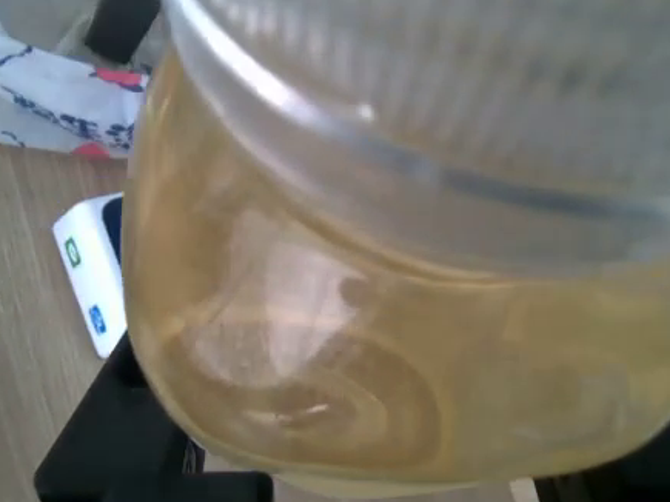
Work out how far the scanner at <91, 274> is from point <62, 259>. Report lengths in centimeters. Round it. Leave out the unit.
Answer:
5
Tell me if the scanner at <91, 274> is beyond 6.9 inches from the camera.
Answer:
Yes.
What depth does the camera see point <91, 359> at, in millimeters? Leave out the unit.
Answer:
320
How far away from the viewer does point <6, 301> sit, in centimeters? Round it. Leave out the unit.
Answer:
30
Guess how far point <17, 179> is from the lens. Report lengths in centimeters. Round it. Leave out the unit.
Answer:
31
